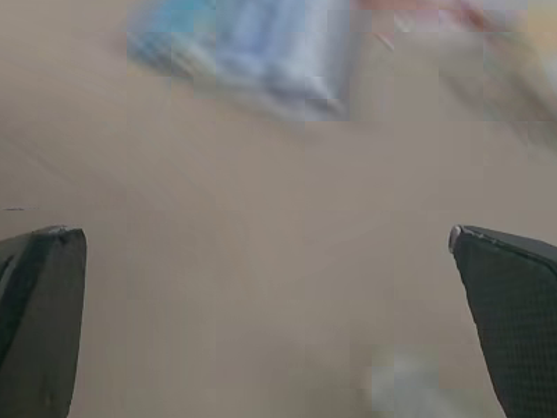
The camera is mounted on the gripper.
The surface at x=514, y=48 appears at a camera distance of 43.1 cm.
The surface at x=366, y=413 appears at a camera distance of 21.1 cm.
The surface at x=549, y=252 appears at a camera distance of 8.3 cm.
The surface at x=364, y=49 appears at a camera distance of 42.3 cm.
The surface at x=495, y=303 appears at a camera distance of 9.4 cm.
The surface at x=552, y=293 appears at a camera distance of 7.8 cm.
